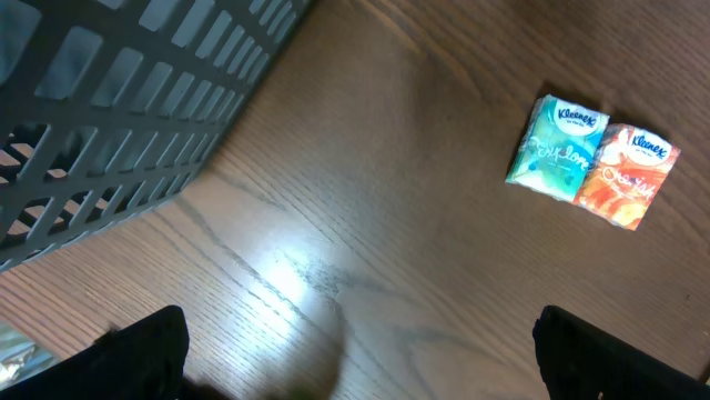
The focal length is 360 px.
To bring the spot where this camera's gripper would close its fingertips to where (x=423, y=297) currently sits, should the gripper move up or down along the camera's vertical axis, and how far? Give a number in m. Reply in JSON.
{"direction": "down", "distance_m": 0.055}

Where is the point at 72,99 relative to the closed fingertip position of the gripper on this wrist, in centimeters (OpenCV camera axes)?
(-10.5, -7.1, 3.7)

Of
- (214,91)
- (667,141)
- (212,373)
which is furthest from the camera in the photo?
(212,373)

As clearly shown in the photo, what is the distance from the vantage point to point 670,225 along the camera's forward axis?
31.2cm

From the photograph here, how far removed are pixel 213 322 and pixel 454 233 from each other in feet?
0.801

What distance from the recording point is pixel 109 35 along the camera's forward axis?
128 mm

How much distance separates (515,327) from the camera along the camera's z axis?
330mm

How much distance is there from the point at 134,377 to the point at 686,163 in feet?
1.338

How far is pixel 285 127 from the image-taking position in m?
0.324

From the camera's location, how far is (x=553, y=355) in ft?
0.285

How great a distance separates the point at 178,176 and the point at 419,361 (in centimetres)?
26.9

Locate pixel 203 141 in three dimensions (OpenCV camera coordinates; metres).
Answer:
(-0.122, -0.047, 0.285)

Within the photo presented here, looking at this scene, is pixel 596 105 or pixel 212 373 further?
pixel 212 373

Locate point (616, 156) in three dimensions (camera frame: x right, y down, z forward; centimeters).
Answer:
(20.4, -3.5, 28.1)

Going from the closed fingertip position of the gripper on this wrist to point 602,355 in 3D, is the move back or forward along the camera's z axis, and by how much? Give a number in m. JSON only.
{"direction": "back", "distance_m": 0.025}

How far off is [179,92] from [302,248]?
17.7 centimetres

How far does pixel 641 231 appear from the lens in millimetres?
314

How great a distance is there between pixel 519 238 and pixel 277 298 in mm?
229

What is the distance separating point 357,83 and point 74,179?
0.221 metres

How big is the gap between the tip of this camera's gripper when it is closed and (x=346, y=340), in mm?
265

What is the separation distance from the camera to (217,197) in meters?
0.335

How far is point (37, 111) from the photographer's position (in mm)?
121

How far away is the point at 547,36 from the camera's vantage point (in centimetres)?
30.3

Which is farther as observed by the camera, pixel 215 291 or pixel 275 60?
pixel 215 291

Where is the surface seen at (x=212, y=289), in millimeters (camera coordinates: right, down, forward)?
(-139, 85, 344)

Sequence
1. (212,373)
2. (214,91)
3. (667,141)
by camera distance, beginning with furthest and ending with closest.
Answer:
1. (212,373)
2. (667,141)
3. (214,91)

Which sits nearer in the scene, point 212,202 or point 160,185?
point 160,185
